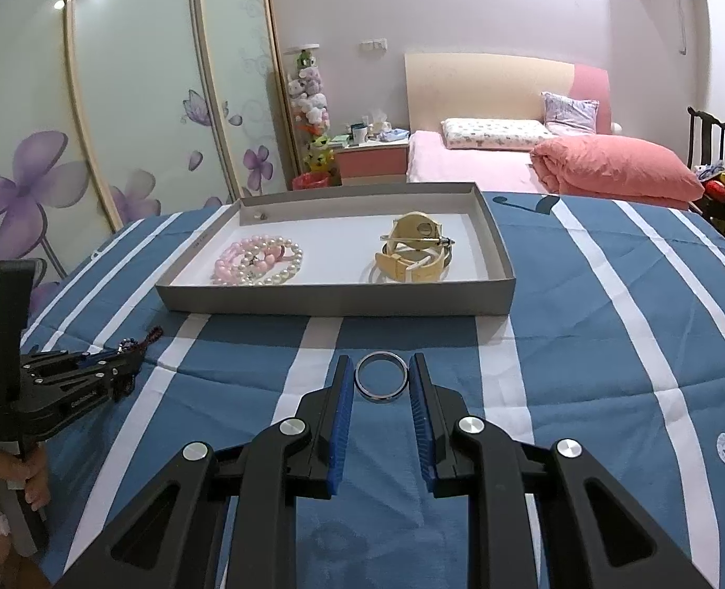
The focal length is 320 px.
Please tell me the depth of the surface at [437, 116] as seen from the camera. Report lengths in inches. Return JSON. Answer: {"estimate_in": 73.3}
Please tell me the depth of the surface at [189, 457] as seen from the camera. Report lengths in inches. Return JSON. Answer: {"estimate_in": 2.3}
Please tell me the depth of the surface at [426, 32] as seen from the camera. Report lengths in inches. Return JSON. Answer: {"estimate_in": 61.7}
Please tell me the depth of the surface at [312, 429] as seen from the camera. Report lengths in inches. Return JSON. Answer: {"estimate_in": 3.0}
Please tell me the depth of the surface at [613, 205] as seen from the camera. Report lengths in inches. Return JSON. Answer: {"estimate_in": 14.2}
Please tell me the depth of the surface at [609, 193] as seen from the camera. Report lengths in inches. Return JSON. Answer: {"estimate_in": 34.2}
